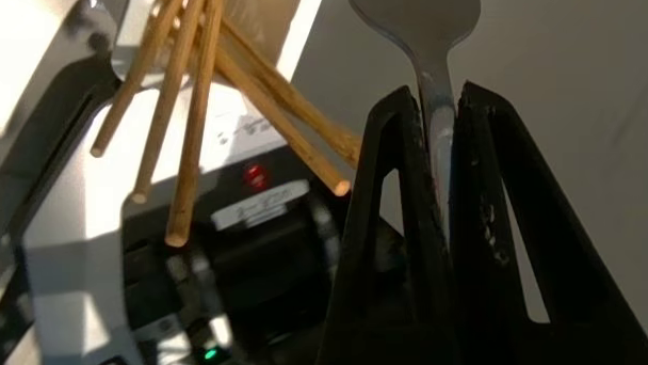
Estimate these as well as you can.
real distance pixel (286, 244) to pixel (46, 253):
9 inches
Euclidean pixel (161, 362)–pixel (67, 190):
9 inches
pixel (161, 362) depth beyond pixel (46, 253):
4 inches
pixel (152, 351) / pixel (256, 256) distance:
6 inches
